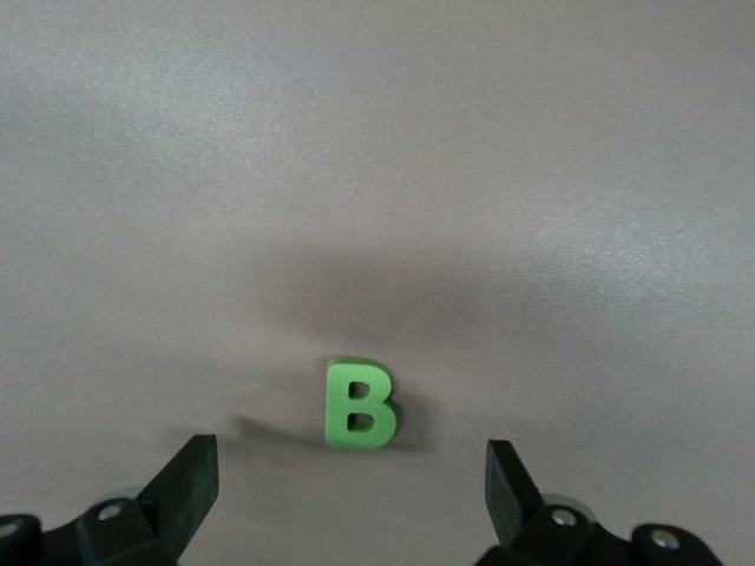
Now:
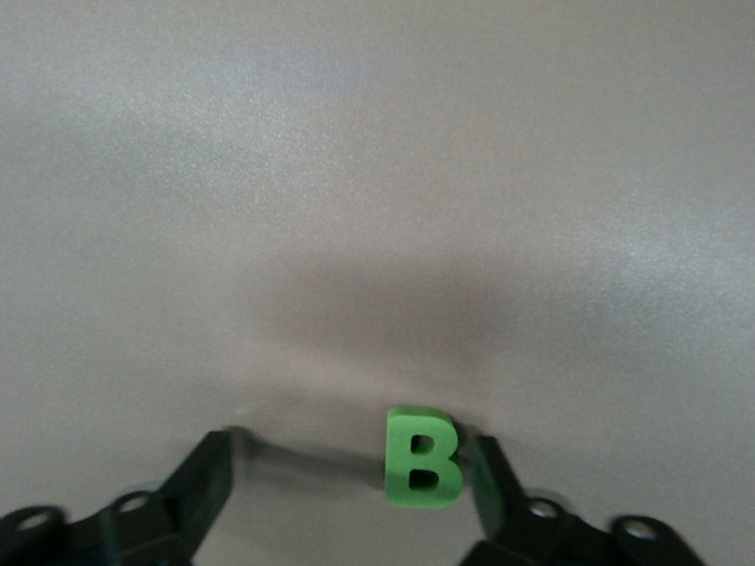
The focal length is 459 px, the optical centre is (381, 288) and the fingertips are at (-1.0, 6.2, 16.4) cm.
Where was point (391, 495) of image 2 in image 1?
[331, 437]
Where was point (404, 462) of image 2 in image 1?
[343, 406]
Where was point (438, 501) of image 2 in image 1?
[373, 442]
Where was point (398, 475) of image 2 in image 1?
[337, 418]
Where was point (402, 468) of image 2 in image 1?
[341, 412]
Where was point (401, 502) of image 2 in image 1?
[341, 444]
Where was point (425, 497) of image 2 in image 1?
[362, 437]
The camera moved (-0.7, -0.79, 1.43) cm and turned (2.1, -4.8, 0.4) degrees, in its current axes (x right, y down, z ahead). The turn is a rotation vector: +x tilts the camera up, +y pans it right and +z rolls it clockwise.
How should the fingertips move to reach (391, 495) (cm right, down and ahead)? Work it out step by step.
Same point in image 1: (331, 437)
Lens distortion: small
Corrected for the turn = (331, 437) rotated by (-2.1, 4.8, -0.4) degrees = (370, 455)
Shift in y = 455 - 495 = -40 px
Pixels from centre = 455 - 288 = 167 px
Depth = (focal length × move down - pixels from centre × move ahead) / shift = (459 × (-0.79) - 167 × 1.43) / (-40) = (-362.61 - 238.81) / (-40) = -601.42 / (-40) = 15.0 cm
Right of the camera = (x - centre x) × depth / focal length = (391 - 381) × 15.0 / 459 = 0.3 cm
Down from the camera = (y - centre y) × depth / focal length = (495 - 288) × 15.0 / 459 = 6.8 cm
From the fingertips = (right, down, depth) - fingertips = (0.3, 6.8, 15.0) - (-1.0, 6.2, 16.4) = (1.3, 0.6, -1.4) cm
Would closing now pinch that exact spot? yes
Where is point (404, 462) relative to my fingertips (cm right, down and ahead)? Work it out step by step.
Same point in image 1: (343, 406)
Lens distortion: small
Corrected for the turn = (343, 406) rotated by (-2.1, 4.8, -0.4) degrees = (382, 424)
Shift in y = 424 - 462 = -38 px
Pixels from centre = 424 - 288 = 136 px
Depth = (focal length × move down - pixels from centre × move ahead) / shift = (459 × (-0.79) - 136 × 1.43) / (-38) = (-362.61 - 194.48) / (-38) = -557.09 / (-38) = 14.7 cm
Right of the camera = (x - centre x) × depth / focal length = (404 - 381) × 14.7 / 459 = 0.7 cm
Down from the camera = (y - centre y) × depth / focal length = (462 - 288) × 14.7 / 459 = 5.6 cm
From the fingertips = (right, down, depth) - fingertips = (0.7, 5.6, 14.7) - (-1.0, 6.2, 16.4) = (1.7, -0.6, -1.7) cm
Would closing now pinch that exact spot? yes
